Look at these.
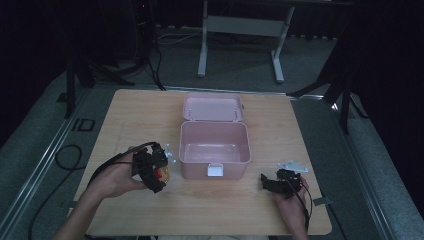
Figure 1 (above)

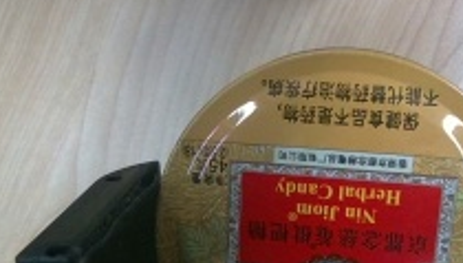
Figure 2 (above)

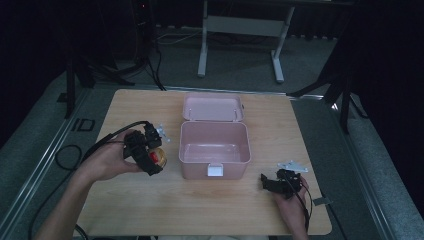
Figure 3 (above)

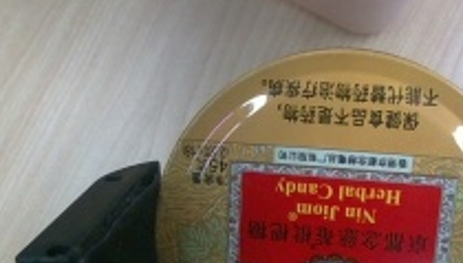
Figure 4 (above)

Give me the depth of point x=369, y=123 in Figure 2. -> Looks like 8.0cm.
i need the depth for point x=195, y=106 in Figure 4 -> Somewhere near 26.6cm.
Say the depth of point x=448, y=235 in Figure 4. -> Looks like 7.9cm.
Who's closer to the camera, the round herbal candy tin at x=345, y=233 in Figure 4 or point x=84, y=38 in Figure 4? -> Going with the round herbal candy tin at x=345, y=233 in Figure 4.
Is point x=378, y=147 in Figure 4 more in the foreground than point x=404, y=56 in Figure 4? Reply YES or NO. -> YES
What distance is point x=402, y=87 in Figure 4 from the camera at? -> Around 8.0cm.
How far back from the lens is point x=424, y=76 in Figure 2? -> I'd estimate 7.8cm.
